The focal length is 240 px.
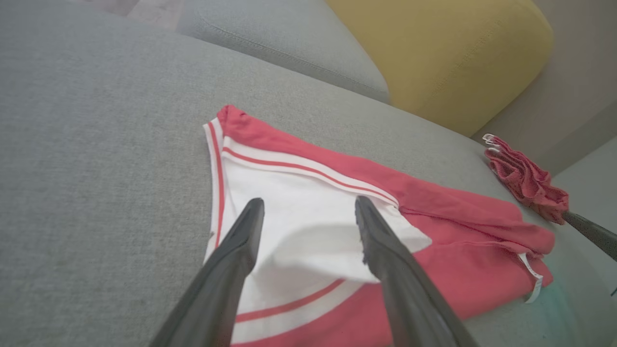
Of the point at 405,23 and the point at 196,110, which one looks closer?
the point at 196,110

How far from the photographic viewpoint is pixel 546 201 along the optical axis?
0.405 meters

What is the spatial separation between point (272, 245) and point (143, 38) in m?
0.284

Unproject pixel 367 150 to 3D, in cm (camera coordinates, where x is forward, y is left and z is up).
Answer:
(28.7, -7.1, 4.1)

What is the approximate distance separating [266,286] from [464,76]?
0.709 meters

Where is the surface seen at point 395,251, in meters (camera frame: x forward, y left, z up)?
(0.076, -0.028, -0.022)

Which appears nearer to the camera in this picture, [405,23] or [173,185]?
[173,185]

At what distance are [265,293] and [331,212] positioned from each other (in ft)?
0.248

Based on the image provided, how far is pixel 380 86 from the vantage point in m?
0.666

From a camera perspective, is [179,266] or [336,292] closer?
[179,266]

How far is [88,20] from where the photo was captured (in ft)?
0.795

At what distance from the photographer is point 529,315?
251mm

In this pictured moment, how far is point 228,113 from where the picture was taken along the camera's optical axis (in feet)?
0.634

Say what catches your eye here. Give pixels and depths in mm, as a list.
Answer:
- white panel (308, 231): 171 mm

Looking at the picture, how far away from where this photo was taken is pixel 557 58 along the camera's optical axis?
626 mm

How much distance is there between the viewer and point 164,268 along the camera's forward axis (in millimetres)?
129

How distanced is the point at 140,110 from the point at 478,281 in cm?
34.1

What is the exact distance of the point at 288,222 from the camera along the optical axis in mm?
170
